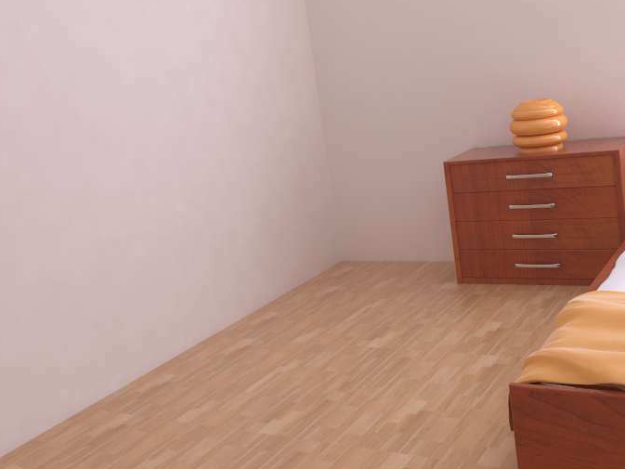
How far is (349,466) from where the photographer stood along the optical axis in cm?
248

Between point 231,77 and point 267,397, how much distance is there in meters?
1.72

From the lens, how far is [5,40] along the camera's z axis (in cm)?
290

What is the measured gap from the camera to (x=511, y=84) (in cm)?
421

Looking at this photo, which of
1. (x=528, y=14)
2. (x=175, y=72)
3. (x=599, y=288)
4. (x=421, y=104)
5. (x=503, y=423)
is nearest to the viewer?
(x=503, y=423)

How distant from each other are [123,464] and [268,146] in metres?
2.08

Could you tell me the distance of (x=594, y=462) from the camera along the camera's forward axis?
6.90 ft

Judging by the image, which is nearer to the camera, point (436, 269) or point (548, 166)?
point (548, 166)

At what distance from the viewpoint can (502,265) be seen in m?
4.04

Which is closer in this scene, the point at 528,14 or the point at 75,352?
the point at 75,352

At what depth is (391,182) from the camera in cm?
468

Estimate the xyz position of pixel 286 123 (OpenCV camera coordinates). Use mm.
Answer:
(-143, -609, 4484)

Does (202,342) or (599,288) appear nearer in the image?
(599,288)

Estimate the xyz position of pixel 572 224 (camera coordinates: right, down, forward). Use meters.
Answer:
(1.19, -0.05, 3.82)

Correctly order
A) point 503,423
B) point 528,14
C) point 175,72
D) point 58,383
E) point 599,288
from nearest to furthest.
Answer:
point 503,423 → point 599,288 → point 58,383 → point 175,72 → point 528,14

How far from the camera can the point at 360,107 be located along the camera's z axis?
15.3 feet

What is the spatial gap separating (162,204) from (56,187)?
603 millimetres

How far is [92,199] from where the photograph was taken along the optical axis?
326cm

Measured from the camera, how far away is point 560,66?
406cm

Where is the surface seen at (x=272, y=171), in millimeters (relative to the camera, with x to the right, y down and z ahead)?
(-213, -336, 4361)

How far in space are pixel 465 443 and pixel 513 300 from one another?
4.56 feet

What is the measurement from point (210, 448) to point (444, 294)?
66.0 inches

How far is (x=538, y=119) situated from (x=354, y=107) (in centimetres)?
117
